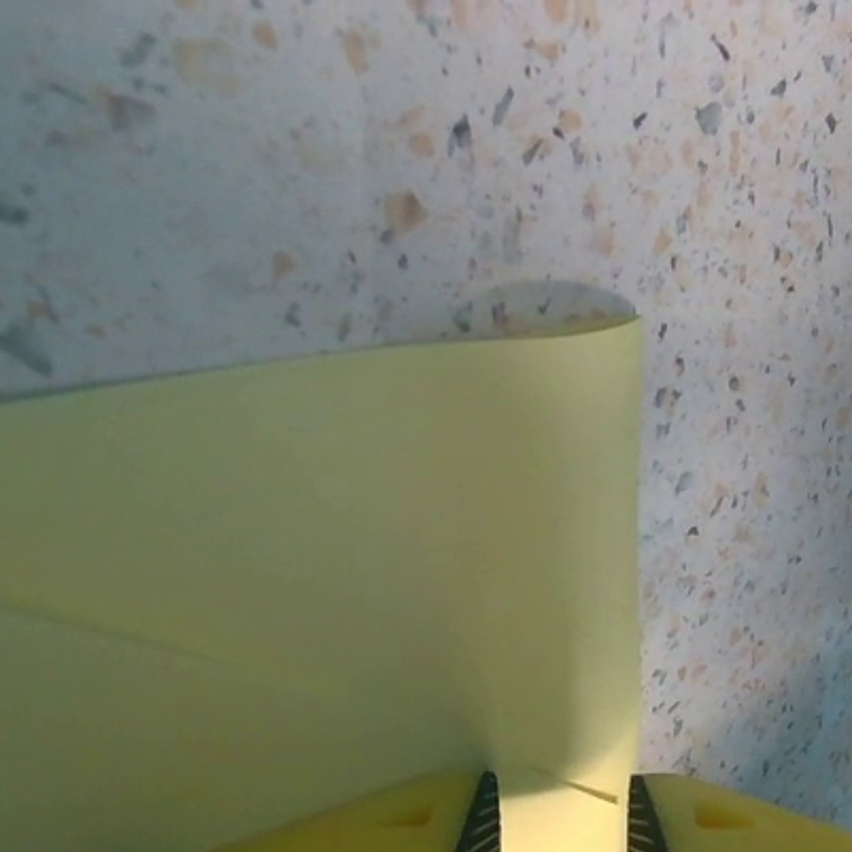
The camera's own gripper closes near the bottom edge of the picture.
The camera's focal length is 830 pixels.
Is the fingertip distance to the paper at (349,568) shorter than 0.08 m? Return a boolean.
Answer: True
